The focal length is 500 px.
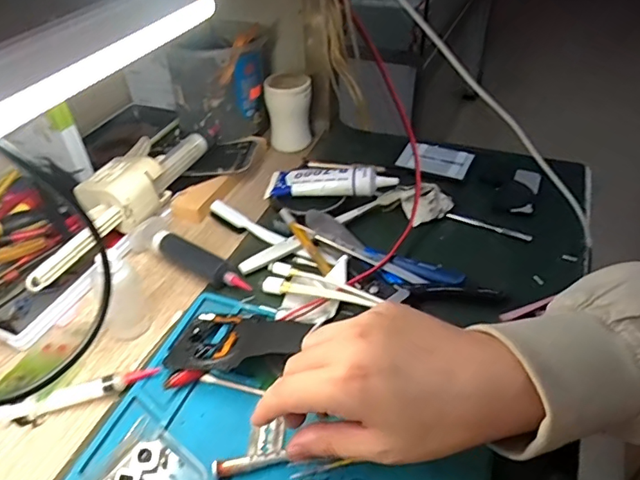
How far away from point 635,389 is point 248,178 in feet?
1.392

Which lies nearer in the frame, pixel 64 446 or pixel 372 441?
pixel 372 441

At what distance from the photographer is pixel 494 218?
50.2cm

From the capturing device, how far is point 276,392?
0.940 feet

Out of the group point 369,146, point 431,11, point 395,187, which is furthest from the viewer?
point 431,11

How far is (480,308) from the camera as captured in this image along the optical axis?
41.5cm

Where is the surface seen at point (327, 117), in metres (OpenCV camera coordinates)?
(0.009, -0.153, 0.631)

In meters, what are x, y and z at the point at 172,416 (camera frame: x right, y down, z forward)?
(-0.104, 0.124, 0.351)

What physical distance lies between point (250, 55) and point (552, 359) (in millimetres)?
464

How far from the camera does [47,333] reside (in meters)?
0.415

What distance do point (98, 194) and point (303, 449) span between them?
0.311m

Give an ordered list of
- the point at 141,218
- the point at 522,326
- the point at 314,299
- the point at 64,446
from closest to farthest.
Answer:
the point at 522,326, the point at 64,446, the point at 314,299, the point at 141,218

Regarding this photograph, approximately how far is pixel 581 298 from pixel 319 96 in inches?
15.68

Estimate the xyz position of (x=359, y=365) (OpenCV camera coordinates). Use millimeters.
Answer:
(20, 64, 262)

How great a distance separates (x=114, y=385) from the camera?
1.190 ft

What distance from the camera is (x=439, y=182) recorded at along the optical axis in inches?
21.02

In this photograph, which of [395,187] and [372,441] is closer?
[372,441]

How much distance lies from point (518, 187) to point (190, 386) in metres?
0.388

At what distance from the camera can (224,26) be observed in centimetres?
61.4

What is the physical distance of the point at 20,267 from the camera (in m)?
0.458

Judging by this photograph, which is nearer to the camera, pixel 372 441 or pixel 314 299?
pixel 372 441

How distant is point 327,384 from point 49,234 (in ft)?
1.163

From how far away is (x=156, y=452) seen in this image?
12.80 inches
